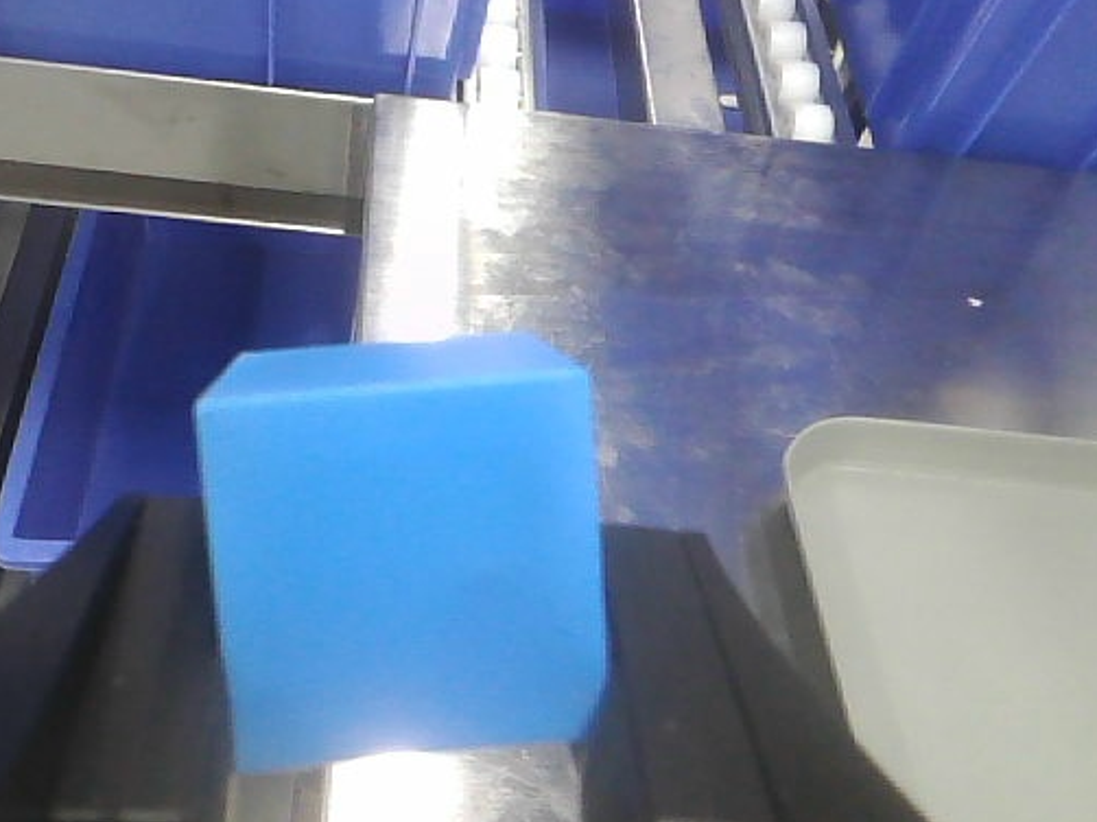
1. open gripper how much for the blue block @ <403, 499>?
A: 22 cm
B: 3 cm
C: 12 cm
D: 6 cm
B: 3 cm
2. Estimate the camera's range to the blue block @ <403, 499>.
A: 16 cm
B: 3 cm
C: 5 cm
D: 9 cm
D: 9 cm
